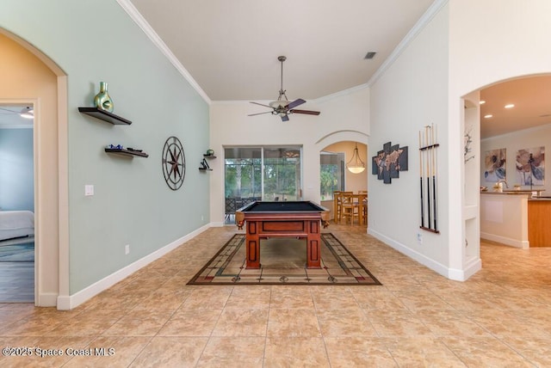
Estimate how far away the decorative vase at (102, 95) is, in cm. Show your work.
Edges: (101, 81), (110, 112)
Actual size ≈ 36.2 cm
Size in the image = √((110 - 101)² + (112 - 81)²) = 32 px
Focal length ≈ 240 px
Distance from the camera = focal length × actual size / size in the image = 240 × 36.2 / 32 = 271.5 cm
